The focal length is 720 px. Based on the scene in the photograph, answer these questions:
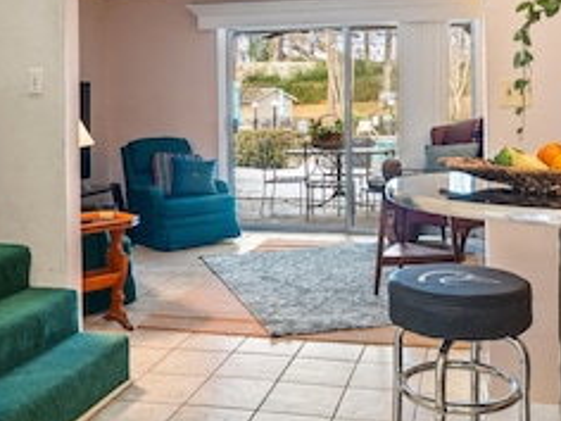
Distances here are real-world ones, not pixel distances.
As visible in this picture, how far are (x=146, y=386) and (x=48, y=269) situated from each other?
0.68 m

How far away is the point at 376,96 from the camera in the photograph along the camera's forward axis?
6839 millimetres

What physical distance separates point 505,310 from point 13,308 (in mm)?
2063

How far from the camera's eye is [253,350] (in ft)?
12.7

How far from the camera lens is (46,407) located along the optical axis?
9.08ft

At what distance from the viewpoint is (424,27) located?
6409 mm

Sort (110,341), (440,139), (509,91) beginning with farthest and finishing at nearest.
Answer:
(440,139) > (110,341) > (509,91)

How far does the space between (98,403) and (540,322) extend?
5.95 feet

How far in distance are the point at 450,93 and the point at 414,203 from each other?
5.31m

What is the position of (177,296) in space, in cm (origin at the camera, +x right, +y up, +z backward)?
(-67, -54, -495)

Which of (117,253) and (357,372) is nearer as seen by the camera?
(357,372)

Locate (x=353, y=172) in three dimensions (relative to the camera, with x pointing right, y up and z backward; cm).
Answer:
(72, 39, -700)

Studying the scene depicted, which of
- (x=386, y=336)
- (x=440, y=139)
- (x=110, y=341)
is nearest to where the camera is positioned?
(x=110, y=341)

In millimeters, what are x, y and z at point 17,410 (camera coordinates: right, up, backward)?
(-885, -661, -2619)

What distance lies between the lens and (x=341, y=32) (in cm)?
680

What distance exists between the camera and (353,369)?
356 cm

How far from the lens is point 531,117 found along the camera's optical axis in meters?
2.67

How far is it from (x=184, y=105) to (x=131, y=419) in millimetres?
4539

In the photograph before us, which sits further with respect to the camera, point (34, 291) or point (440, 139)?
point (440, 139)

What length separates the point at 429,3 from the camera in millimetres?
6321

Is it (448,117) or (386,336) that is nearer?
(386,336)

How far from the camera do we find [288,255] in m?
6.03

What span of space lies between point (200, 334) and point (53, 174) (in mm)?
1355
